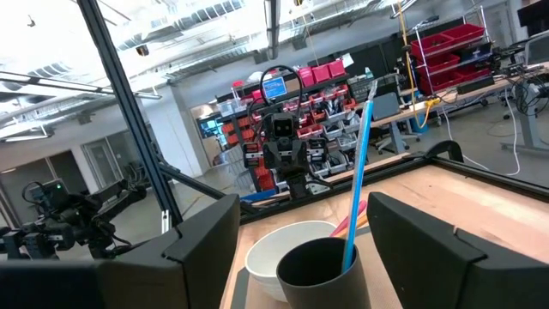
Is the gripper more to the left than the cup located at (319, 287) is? yes
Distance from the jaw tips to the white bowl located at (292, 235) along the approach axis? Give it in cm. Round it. 30
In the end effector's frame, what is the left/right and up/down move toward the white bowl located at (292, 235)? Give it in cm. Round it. 2 right and 24 down
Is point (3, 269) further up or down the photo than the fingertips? down
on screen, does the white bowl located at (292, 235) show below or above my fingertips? below
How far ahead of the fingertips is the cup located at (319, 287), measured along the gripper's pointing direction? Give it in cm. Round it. 7
